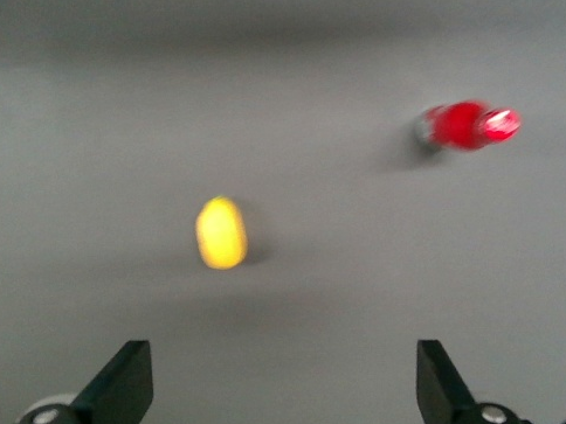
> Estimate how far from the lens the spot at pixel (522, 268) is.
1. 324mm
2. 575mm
2
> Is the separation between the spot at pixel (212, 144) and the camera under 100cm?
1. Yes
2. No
1
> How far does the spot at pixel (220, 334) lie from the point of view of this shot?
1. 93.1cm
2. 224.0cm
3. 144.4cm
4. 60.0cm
4
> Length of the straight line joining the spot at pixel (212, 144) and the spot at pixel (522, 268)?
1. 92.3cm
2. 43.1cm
2
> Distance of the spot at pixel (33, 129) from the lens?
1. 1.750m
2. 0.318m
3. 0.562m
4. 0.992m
3
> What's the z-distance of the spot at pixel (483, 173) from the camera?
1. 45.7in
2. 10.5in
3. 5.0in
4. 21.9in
4
